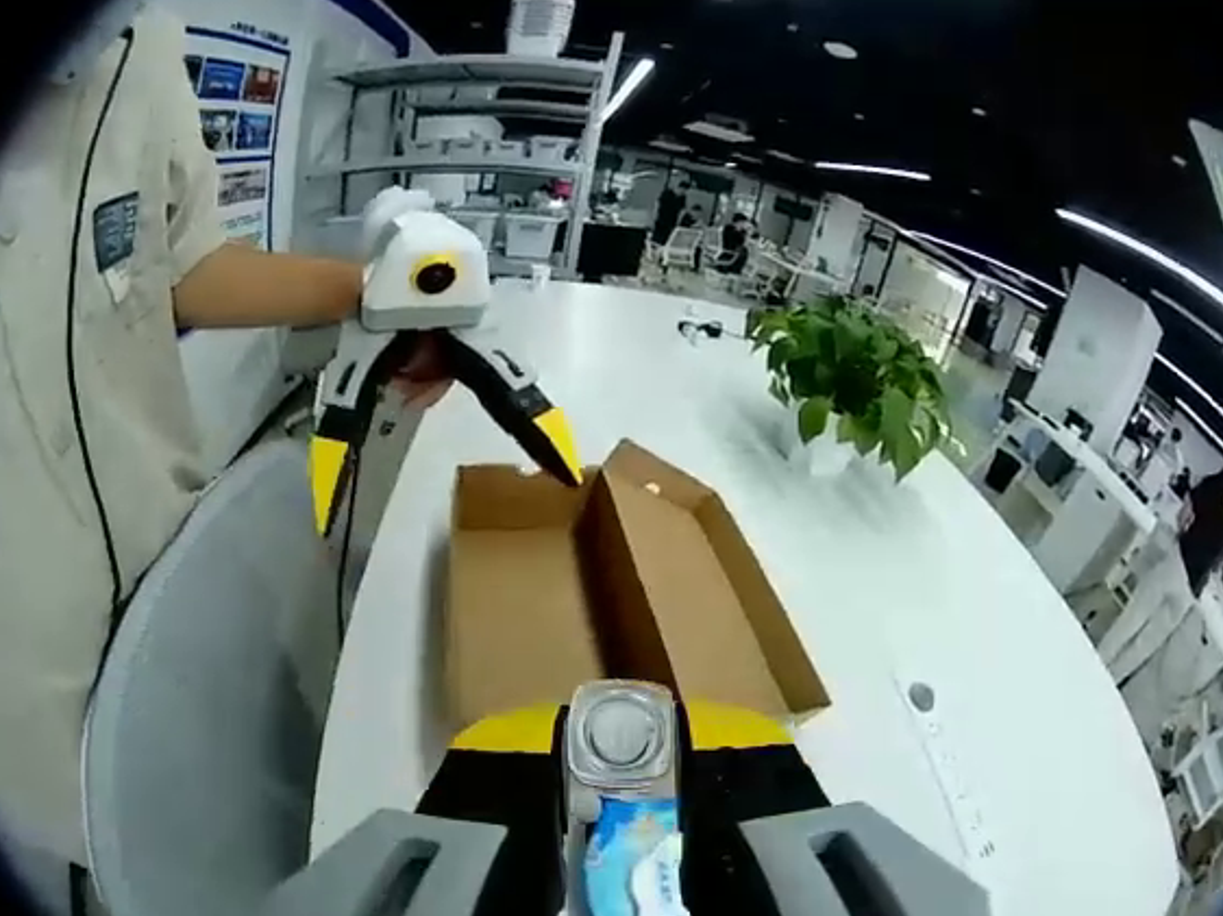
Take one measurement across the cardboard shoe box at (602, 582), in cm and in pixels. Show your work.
Real size ≈ 32.4 cm
Edges: (446, 588), (764, 577)
Size in pixels = √((764 - 446)² + (588 - 577)²) = 318 px
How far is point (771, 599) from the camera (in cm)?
43.6
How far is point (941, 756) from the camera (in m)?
0.343
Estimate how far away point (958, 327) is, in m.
4.724
